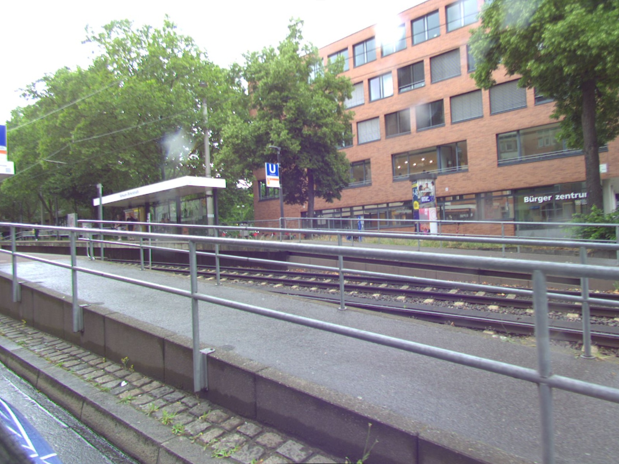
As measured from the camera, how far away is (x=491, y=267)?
9.95 metres

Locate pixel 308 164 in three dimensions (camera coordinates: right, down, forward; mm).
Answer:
(-9, -3710, 21965)

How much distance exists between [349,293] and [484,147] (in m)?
21.0

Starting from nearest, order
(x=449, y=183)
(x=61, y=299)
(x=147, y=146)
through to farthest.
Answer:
1. (x=61, y=299)
2. (x=449, y=183)
3. (x=147, y=146)

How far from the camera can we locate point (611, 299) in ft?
24.6

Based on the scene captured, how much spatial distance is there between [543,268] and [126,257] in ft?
73.5

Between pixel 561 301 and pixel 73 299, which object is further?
pixel 561 301

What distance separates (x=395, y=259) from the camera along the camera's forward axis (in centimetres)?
1179

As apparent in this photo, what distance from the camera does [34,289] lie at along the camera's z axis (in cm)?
571

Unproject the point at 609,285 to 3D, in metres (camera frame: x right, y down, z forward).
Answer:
(6.68, 1.16, 8.36)

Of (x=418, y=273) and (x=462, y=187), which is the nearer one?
(x=418, y=273)

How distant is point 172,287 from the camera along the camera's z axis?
5853 mm

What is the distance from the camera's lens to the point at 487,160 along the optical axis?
2598 centimetres

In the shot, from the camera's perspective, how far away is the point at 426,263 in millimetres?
11174

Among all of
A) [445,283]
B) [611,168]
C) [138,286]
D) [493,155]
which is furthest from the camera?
[493,155]

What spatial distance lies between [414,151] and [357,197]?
20.0ft

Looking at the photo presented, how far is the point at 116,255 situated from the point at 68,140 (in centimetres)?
897

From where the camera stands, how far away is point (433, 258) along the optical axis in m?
11.0

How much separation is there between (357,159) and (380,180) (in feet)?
9.70

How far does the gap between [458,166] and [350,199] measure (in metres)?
9.45

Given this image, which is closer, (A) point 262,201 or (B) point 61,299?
(B) point 61,299

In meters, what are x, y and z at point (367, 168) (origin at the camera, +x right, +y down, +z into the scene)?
(5.41, -5.78, 35.58)

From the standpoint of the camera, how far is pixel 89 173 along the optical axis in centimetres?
3605
